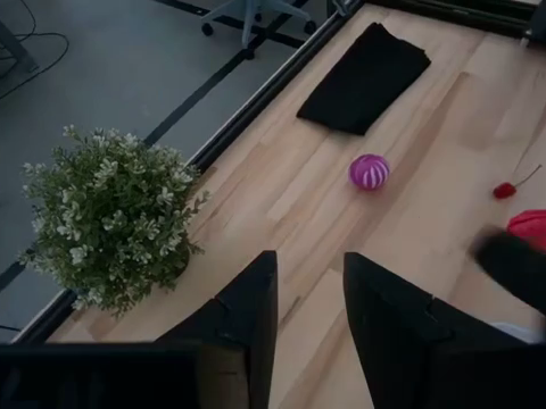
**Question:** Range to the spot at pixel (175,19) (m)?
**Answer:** 2.443 m

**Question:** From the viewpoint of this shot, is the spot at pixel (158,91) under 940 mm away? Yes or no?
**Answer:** no

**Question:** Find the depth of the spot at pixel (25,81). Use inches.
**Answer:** 91.4 in

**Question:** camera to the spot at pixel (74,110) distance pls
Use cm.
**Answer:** 208.7 cm

